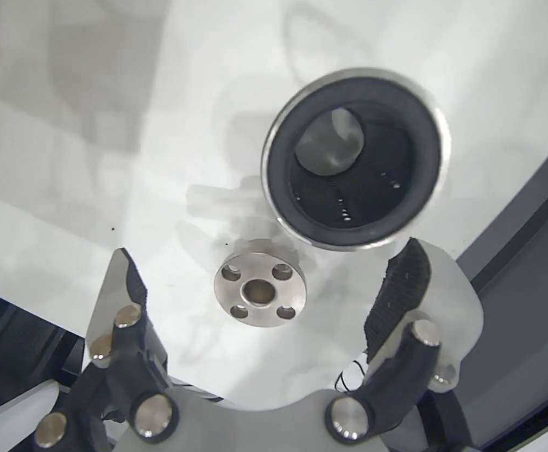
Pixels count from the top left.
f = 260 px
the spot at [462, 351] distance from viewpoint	2.8 in
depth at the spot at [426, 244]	3.6 in
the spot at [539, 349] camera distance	16.2 in
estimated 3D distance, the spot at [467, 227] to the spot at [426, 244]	3.0 in
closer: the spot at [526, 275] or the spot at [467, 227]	the spot at [467, 227]
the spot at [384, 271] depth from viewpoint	6.4 in
